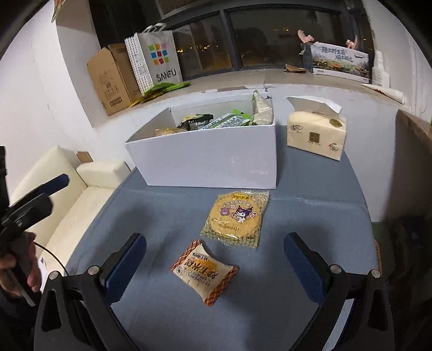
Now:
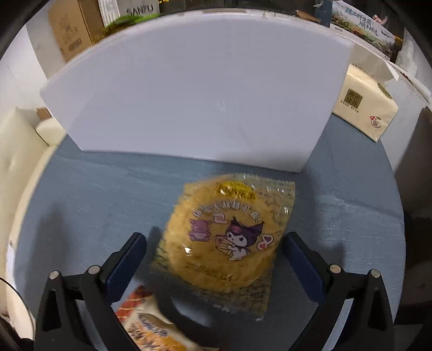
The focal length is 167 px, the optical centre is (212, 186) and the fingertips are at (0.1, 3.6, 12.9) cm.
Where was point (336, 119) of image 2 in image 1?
[307, 153]
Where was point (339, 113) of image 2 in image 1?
[308, 149]
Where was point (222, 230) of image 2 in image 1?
[234, 211]
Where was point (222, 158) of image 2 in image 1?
[233, 186]
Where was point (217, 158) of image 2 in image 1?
[231, 185]
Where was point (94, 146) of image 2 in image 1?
[157, 182]
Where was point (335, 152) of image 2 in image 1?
[300, 174]
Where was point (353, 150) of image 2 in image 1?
[316, 169]
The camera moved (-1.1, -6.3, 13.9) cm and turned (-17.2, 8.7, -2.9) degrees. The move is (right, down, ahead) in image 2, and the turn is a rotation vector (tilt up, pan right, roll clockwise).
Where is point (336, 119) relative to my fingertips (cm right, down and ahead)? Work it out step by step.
Match in image 1: (307, 153)
Lens distortion: too large to triangulate
Estimated depth ≈ 17.1 cm
Right of the camera ≈ 17.4 cm
Down from the camera ≈ -9.4 cm
Offset = (right, down, depth) - fingertips = (17.4, -9.4, 17.1) - (0.1, 3.6, 12.9) = (17.3, -13.0, 4.2) cm
Between the fingers? no
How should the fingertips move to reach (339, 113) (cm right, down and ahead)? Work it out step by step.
Match in image 1: (308, 149)
Lens distortion: too large to triangulate
Estimated depth ≈ 16.6 cm
Right of the camera ≈ 17.9 cm
Down from the camera ≈ -10.3 cm
Offset = (right, down, depth) - fingertips = (17.9, -10.3, 16.6) - (0.1, 3.6, 12.9) = (17.8, -13.9, 3.7) cm
Between the fingers? no
